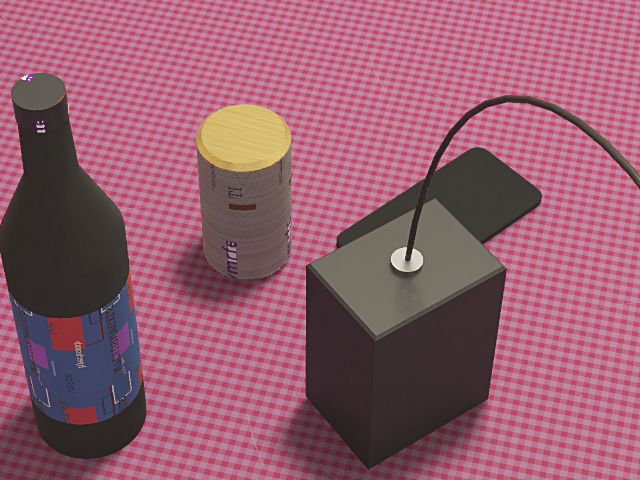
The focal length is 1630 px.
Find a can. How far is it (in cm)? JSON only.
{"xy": [245, 191], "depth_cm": 112.3}
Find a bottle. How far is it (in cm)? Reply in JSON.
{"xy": [70, 286], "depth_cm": 96.0}
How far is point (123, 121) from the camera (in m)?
1.308
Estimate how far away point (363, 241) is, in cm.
103.4
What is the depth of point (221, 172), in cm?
111.3
